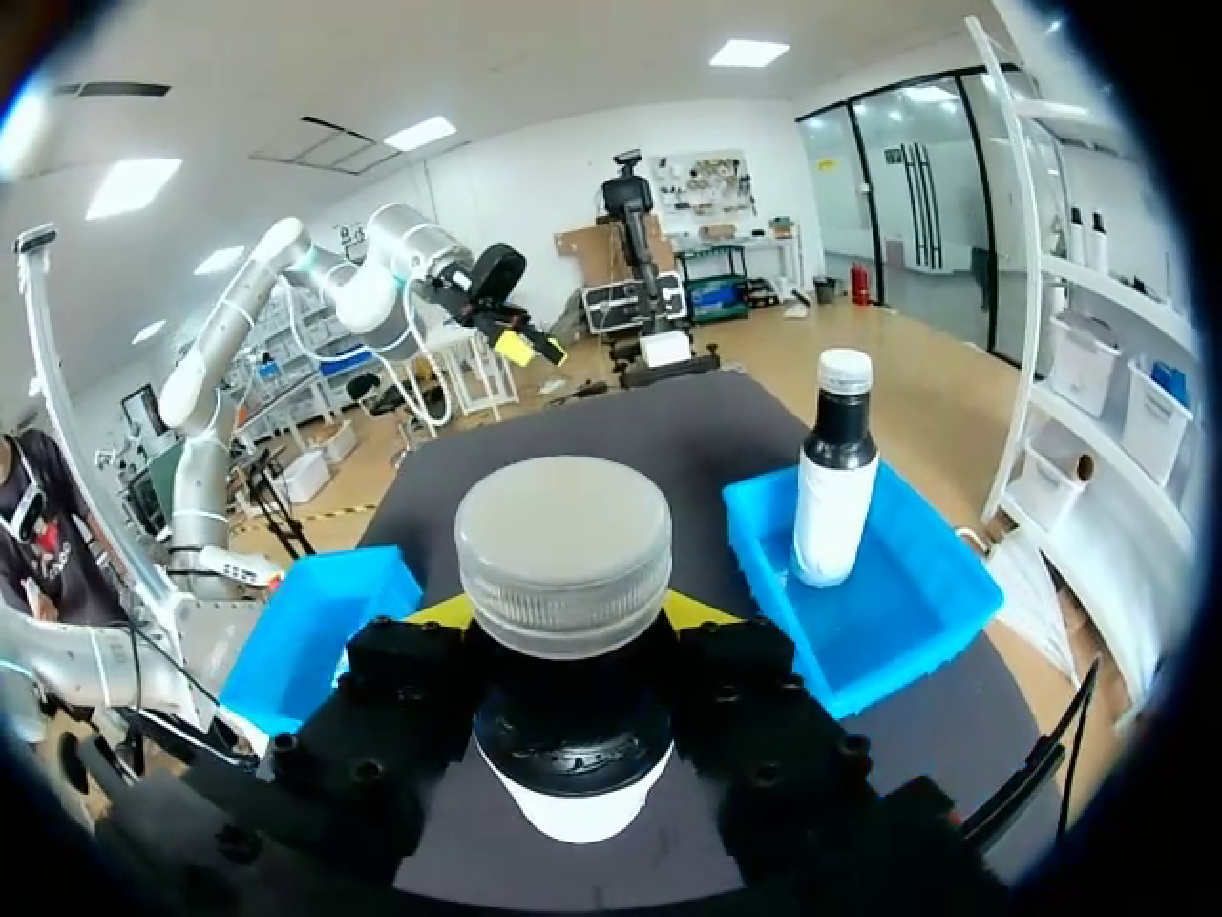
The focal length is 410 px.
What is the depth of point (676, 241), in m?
3.916
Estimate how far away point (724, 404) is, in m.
0.642
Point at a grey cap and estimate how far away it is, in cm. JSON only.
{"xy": [566, 554], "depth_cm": 7.2}
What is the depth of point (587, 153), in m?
3.424
